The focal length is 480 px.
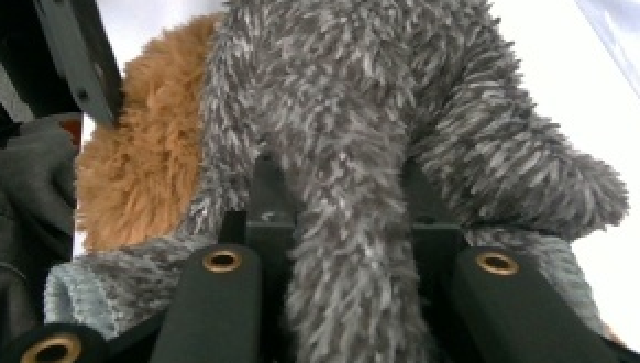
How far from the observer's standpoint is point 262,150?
0.094 m

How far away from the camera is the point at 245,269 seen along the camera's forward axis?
6.9cm

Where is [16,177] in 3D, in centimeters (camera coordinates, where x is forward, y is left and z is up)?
(32.6, 21.8, 0.3)

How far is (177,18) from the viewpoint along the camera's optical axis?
0.305 metres

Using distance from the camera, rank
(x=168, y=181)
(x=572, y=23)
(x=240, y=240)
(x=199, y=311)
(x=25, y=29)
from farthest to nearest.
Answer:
(x=25, y=29)
(x=572, y=23)
(x=168, y=181)
(x=240, y=240)
(x=199, y=311)

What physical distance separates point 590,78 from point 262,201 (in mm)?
258

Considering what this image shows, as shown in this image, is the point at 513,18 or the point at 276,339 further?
the point at 513,18

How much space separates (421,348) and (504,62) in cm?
6.9

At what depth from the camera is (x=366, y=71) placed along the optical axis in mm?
88

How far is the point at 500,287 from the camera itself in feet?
0.222

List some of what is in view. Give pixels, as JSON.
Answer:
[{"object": "pale ribbed hem", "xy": [86, 300]}]

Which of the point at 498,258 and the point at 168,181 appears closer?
the point at 498,258

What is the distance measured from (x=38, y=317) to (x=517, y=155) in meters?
0.301

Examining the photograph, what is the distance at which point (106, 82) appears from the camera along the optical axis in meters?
0.140

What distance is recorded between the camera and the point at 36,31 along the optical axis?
41.8 centimetres

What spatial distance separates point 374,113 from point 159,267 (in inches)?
1.92

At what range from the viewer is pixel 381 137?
84 millimetres

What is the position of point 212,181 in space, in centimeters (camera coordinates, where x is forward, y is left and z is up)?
(10.5, 2.4, 0.0)
